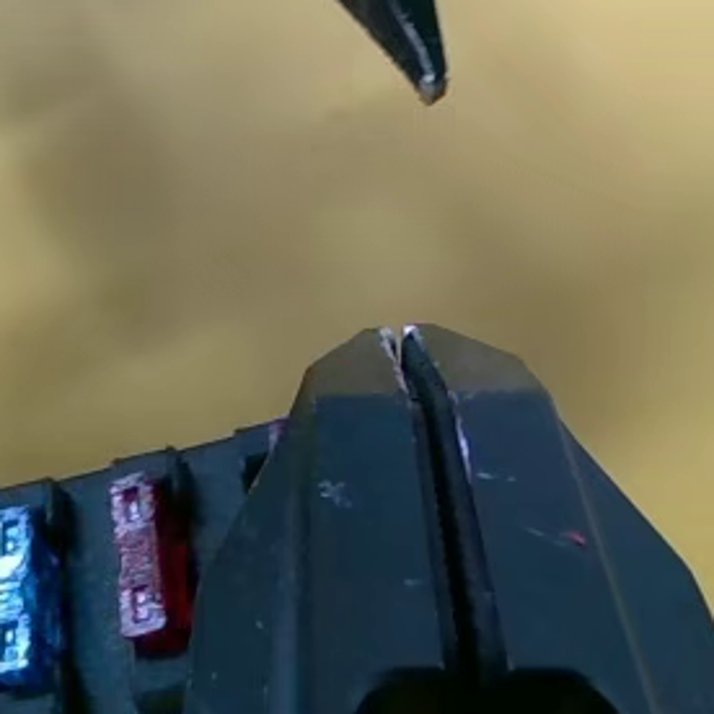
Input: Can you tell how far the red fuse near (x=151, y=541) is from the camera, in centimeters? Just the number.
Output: 11.2
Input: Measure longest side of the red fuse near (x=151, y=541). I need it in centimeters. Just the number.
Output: 2.0
